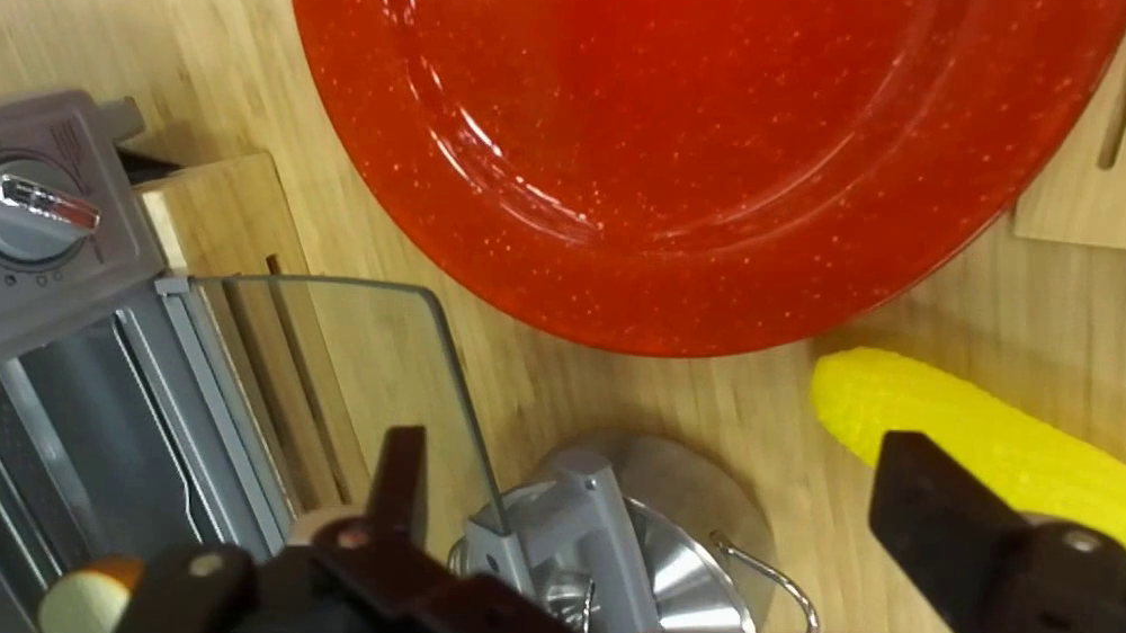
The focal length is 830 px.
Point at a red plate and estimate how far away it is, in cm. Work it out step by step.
Pixel: (686, 140)
Endpoints: (348, 151), (1051, 151)
Span in pixels = 1051 - 348 = 703 px
Real span ≈ 23.7 cm
Distance = focal length * real span / span in pixels = 830 * 23.7 / 703 = 28.0 cm
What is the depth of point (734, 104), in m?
0.272
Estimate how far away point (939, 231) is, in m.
0.241
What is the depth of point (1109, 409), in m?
0.258
